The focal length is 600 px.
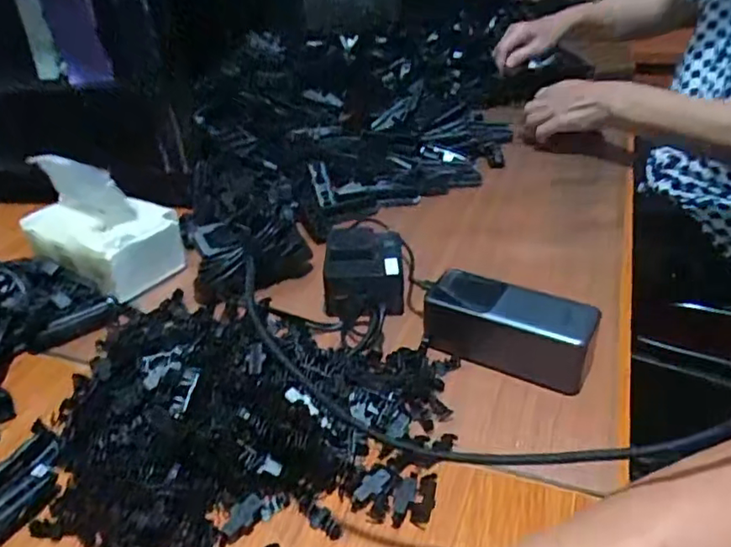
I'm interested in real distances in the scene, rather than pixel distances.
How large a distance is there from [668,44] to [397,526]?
1.164 metres

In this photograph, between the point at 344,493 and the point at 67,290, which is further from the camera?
the point at 67,290

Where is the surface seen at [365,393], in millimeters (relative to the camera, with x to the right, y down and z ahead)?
(0, 85, 426)

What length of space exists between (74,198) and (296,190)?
245 millimetres

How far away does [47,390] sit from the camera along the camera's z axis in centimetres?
47.8

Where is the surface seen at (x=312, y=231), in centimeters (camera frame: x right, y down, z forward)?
(-6.0, -4.8, 68.3)

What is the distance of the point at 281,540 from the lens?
363mm

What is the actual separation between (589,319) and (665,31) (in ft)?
3.066

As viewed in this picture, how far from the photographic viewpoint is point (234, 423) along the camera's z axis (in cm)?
38.1

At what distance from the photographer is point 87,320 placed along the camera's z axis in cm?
54.8

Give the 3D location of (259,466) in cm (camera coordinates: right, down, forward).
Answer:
(-6.8, 12.3, 38.1)

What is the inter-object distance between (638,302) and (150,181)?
69.1 centimetres

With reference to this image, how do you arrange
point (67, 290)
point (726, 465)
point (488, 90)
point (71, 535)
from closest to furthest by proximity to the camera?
point (726, 465), point (71, 535), point (67, 290), point (488, 90)

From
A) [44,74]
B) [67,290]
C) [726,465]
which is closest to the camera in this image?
[726,465]

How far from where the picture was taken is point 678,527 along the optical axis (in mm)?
276

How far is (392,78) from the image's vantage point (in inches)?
44.61

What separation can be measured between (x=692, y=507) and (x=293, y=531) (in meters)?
0.221

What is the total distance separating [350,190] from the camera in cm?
73.3

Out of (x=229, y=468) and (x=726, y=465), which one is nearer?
(x=726, y=465)

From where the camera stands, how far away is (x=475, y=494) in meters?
0.376

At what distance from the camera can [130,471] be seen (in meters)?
0.378

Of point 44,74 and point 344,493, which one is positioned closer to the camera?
point 344,493

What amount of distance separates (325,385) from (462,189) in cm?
42.0
